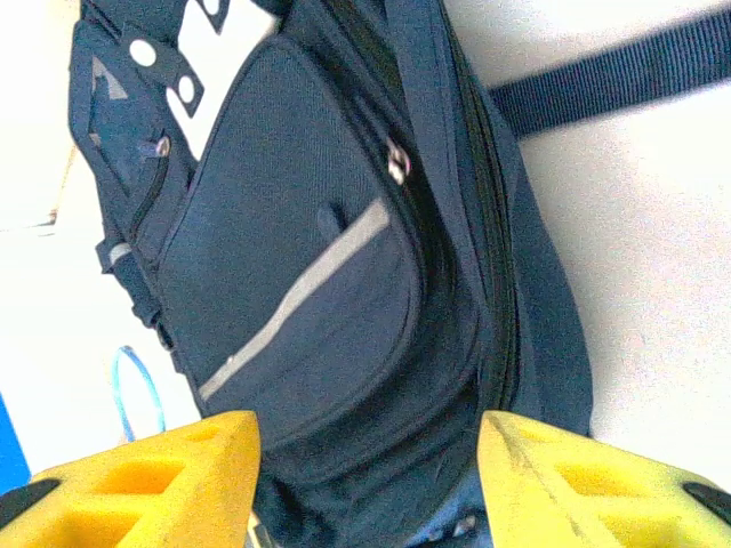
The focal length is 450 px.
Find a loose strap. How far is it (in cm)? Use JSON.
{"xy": [616, 63], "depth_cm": 16.1}
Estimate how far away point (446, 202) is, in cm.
14.4
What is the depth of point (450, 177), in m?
0.14
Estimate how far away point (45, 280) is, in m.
0.73
